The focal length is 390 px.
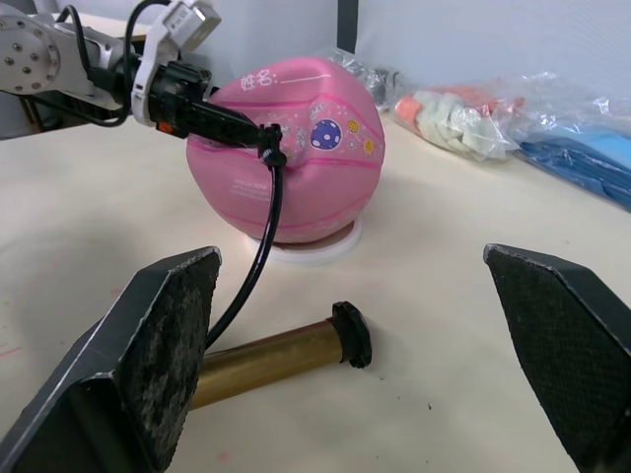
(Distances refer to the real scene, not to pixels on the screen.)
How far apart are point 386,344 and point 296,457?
10.1 cm

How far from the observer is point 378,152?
0.301 metres

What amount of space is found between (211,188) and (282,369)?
6.30 inches

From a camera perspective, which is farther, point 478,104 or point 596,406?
point 478,104

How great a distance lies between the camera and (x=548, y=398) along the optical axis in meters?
0.076

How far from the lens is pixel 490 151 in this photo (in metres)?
0.515

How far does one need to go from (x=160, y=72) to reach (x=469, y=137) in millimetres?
403

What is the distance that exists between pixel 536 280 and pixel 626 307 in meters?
0.016

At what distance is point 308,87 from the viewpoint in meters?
0.320

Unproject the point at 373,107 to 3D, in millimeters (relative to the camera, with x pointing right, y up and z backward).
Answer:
(46, 99, -305)

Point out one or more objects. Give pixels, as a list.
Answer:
- white ring [307,251]

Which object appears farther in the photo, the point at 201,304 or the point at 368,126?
the point at 368,126

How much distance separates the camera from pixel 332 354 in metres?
0.246

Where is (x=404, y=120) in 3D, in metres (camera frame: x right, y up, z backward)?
(0.147, 0.184, -0.634)

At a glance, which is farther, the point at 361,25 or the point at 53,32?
the point at 361,25

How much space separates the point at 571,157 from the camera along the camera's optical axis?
19.37 inches

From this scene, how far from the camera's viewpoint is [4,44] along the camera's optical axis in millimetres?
277

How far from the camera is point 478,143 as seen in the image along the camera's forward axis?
522 millimetres
